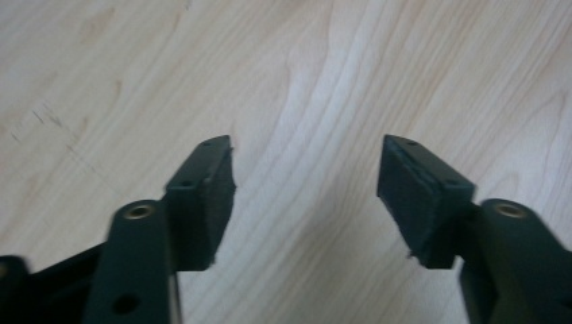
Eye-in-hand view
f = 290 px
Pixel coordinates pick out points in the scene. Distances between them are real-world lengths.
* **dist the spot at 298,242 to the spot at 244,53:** 4.9 inches
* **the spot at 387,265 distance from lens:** 5.0 inches
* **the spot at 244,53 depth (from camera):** 7.4 inches
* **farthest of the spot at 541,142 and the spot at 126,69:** the spot at 126,69
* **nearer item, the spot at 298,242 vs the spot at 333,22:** the spot at 298,242
